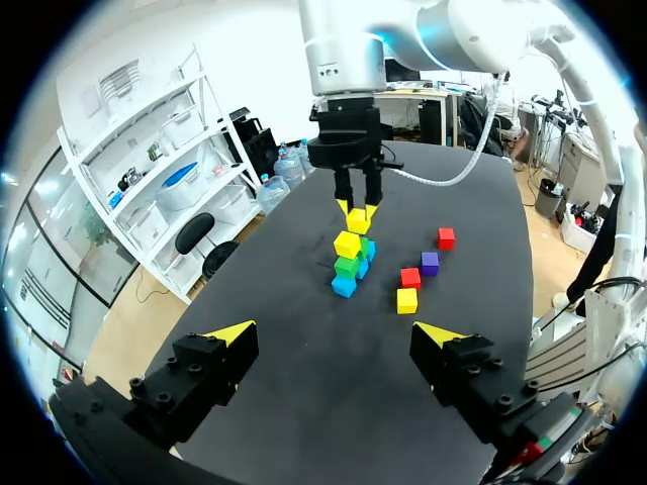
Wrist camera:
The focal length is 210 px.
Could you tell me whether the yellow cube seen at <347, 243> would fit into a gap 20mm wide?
no
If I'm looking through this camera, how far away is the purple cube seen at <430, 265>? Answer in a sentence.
The scene depth at the purple cube seen at <430, 265> is 333mm.
